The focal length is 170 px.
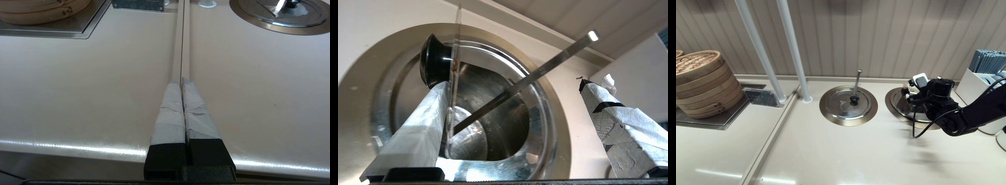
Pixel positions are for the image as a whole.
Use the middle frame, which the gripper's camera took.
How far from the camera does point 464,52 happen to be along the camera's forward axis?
9.56 inches

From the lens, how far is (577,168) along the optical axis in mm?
255

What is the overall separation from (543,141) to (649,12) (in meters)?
0.331

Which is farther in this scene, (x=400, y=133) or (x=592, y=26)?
(x=592, y=26)

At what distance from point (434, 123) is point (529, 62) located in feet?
0.827

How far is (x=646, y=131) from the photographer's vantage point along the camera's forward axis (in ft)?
0.232

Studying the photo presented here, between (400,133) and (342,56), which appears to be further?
(342,56)

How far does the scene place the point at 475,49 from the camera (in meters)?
0.256

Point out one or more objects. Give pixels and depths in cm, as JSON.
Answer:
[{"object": "black knob", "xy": [434, 61], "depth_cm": 11.6}, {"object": "countertop well", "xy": [364, 85], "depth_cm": 16.2}]

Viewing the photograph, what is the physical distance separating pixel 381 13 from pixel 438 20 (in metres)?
0.071

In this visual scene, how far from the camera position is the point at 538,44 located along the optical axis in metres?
0.352

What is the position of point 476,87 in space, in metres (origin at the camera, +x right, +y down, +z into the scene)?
(-0.039, -0.008, 0.231)

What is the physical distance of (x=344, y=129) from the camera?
5.55 inches

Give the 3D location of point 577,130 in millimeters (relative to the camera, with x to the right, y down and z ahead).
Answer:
(130, 67, 295)

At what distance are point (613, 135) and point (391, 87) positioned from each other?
0.198 m

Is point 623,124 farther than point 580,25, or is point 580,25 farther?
point 580,25

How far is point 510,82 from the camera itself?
0.861 ft

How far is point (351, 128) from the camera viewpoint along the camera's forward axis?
143 mm
